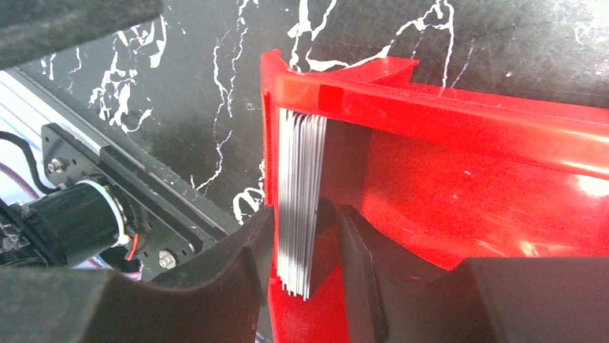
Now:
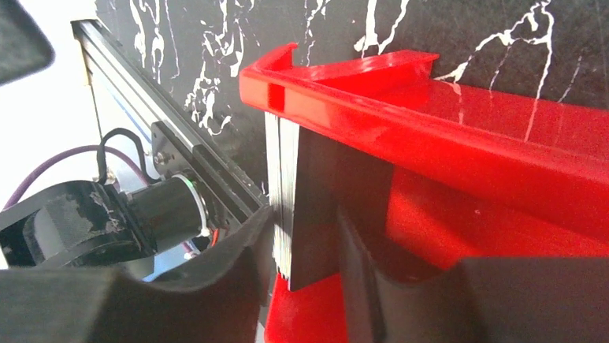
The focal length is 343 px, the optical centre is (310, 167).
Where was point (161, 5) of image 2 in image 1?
out of view
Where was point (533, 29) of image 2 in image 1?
[439, 17]
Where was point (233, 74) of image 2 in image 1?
[154, 64]
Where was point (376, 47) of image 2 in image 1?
[309, 33]
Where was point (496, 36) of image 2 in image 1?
[412, 23]
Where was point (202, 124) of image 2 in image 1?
[114, 122]
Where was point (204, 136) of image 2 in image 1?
[114, 135]
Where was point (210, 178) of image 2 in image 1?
[125, 180]
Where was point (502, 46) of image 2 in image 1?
[416, 31]
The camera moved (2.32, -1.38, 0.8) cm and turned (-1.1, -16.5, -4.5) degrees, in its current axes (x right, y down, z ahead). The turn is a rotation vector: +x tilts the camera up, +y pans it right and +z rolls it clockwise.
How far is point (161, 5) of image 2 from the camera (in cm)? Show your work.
Same point in image 1: out of view, so can't triangulate
Estimated depth ≈ 27.8 cm
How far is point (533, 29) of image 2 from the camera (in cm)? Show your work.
Same point in image 1: (439, 17)
Lens distortion: small
Without the rotation = (439, 17) rotated by (1.1, 16.5, 4.5) degrees = (587, -2)
Parallax in x = 587 - 533 = 54 px
Pixels from centre = 587 - 310 = 277 px
Depth = (focal length × move right - pixels from centre × move ahead) / parallax = (343 × 2.32 - 277 × 0.8) / 54 = (795.76 - 221.6) / 54 = 574.16 / 54 = 10.6 cm
